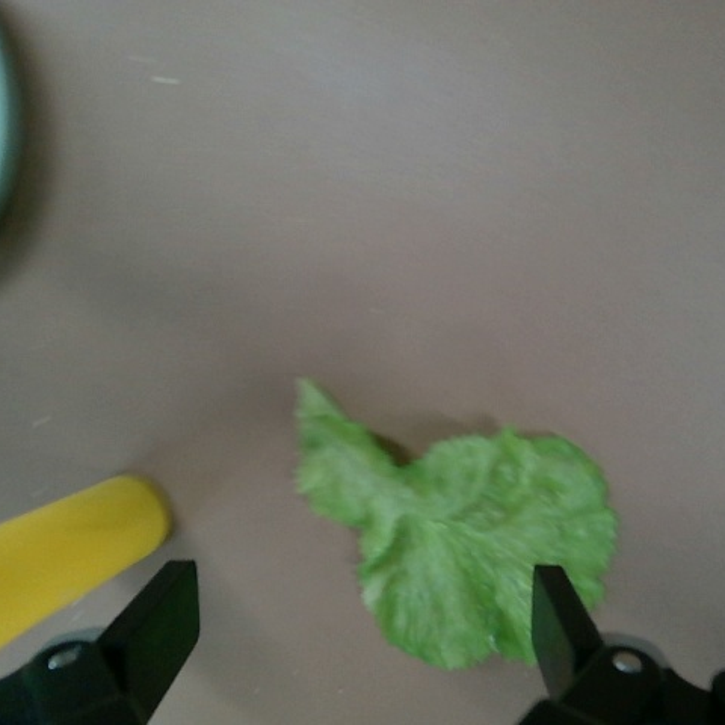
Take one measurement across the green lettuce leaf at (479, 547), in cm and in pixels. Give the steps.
Actual size ≈ 13.9 cm
Edges: (312, 510), (601, 575)
Apparent size = √((601 − 312)² + (575 − 510)²) = 296 px
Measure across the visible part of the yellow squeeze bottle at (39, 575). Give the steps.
Actual size ≈ 4.4 cm
Edges: (15, 518), (55, 611)
Apparent size = √((55 − 15)² + (611 − 518)²) = 101 px
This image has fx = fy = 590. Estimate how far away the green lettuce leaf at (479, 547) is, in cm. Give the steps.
Depth = focal length × actual size ÷ apparent size = 590 × 13.9 ÷ 296 = 27.7 cm
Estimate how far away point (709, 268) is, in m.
0.243
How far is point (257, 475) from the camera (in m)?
0.305
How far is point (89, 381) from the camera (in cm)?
32.6
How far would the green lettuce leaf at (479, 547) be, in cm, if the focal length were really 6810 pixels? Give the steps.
Depth = focal length × actual size ÷ apparent size = 6810 × 13.9 ÷ 296 = 319.8 cm
